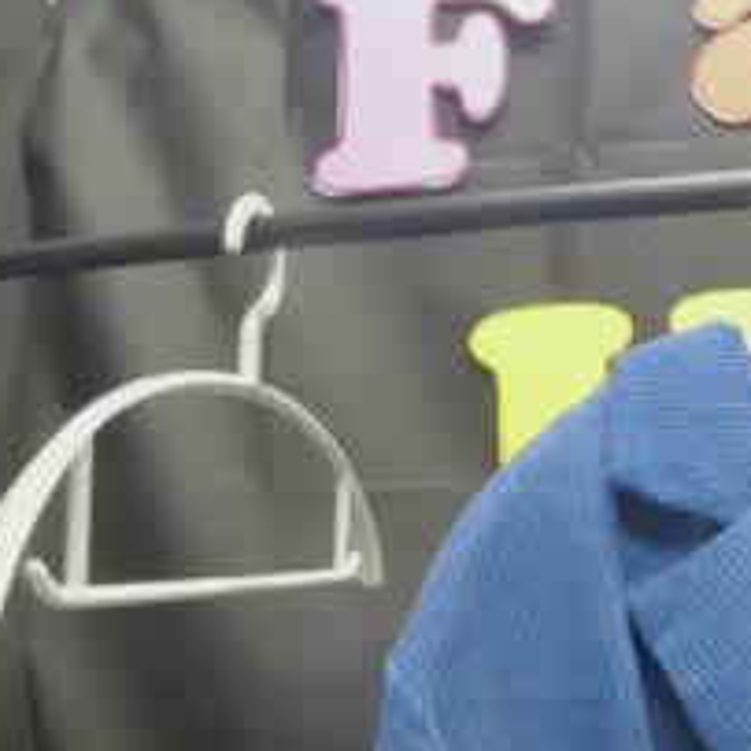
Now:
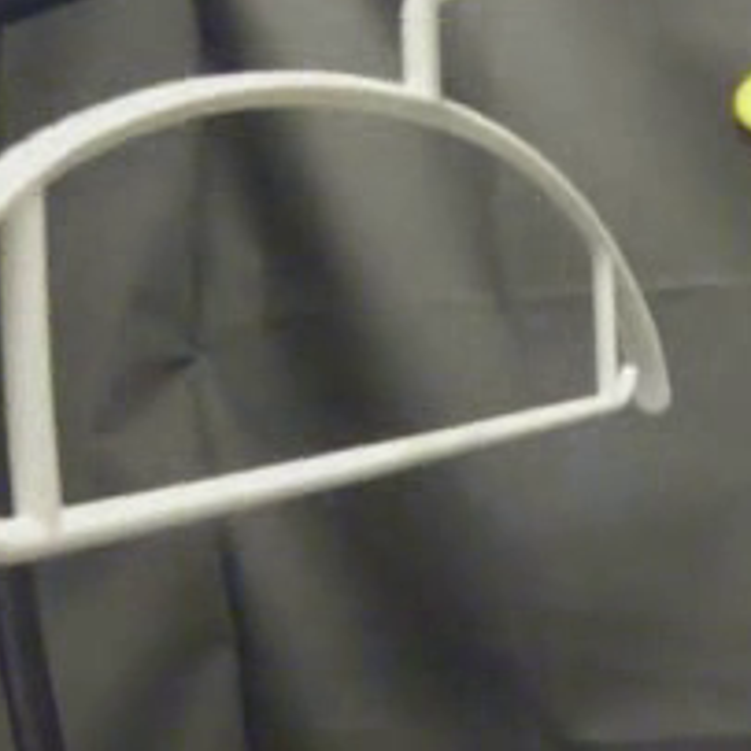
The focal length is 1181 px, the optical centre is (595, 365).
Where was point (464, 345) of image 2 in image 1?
[236, 521]
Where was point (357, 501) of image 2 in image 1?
[137, 626]
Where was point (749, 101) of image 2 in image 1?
[481, 341]
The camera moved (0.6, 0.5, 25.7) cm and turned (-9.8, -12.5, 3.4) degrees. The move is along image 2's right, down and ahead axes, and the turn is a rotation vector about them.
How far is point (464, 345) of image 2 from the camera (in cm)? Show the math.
Same point in image 1: (236, 521)
Lens distortion: too large to triangulate
Depth by eye ≈ 101.8 cm
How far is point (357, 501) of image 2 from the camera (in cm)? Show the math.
Same point in image 1: (137, 626)
Lens distortion: too large to triangulate
Depth by eye ≈ 101.4 cm
